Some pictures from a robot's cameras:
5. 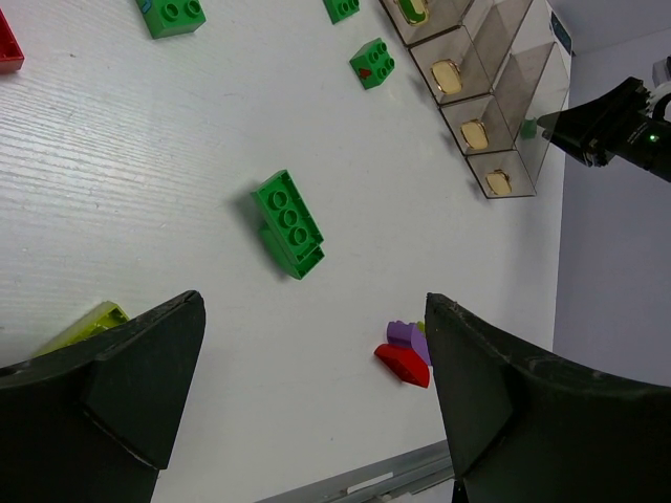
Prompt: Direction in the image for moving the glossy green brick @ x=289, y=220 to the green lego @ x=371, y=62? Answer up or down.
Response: up

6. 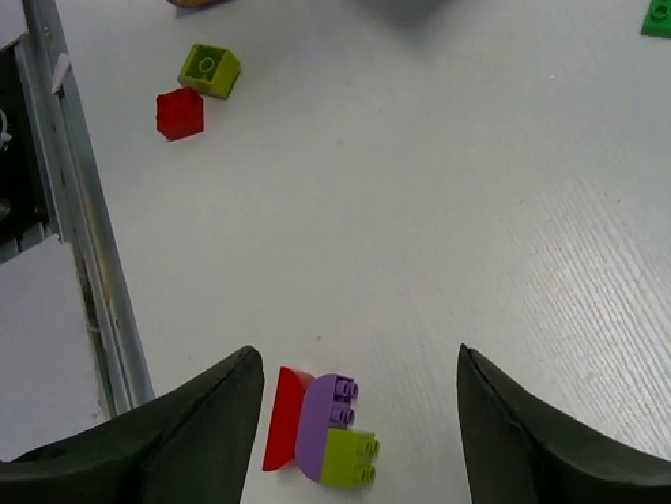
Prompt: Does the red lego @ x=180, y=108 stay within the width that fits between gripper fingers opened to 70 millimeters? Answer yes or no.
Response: Yes

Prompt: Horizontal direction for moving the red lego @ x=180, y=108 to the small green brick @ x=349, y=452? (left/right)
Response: right

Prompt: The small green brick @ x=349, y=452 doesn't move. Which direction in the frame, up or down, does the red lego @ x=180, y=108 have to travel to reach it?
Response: down

